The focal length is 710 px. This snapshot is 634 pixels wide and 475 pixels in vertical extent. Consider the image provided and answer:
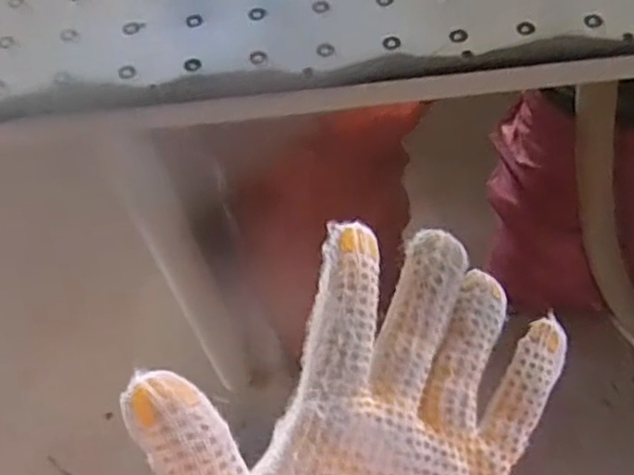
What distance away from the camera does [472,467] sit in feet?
0.87

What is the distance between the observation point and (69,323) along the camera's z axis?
1607mm

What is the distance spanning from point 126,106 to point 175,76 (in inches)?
2.75

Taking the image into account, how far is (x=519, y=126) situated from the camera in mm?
1471

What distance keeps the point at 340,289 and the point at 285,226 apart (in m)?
0.95

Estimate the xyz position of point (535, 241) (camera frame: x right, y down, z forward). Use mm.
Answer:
(468, 12, 1497)

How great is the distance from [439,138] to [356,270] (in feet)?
5.21

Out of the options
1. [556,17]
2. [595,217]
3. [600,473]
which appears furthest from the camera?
[600,473]

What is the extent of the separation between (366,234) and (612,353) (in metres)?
1.52

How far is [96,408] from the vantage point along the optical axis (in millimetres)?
1638

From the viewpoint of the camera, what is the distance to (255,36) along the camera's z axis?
88.5 centimetres

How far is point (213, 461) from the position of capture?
0.723 feet

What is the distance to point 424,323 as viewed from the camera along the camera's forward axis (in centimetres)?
27.5

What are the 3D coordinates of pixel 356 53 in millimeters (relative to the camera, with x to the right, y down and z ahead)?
(47, -209, 848)

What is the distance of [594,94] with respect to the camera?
111.9 centimetres

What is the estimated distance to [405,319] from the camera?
10.88 inches

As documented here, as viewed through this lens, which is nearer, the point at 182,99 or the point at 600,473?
the point at 182,99

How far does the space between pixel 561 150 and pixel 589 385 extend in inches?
23.82

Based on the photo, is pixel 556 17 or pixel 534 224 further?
pixel 534 224

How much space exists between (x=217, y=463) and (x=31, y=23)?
2.811ft

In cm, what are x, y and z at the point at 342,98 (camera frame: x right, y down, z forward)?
(3.2, -16.3, 87.4)

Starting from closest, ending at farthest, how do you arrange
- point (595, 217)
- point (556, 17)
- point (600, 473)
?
1. point (556, 17)
2. point (595, 217)
3. point (600, 473)

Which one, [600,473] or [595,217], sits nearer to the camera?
[595,217]
